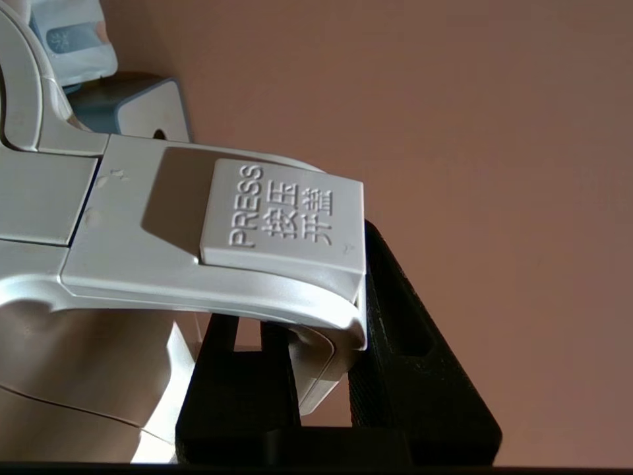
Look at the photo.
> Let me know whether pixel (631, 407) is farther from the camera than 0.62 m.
no
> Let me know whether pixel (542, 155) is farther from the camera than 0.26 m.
yes
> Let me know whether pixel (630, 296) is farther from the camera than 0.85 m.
no
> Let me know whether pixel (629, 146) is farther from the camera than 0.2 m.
yes
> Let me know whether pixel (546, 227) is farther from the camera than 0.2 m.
yes
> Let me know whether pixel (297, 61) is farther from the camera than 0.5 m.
no
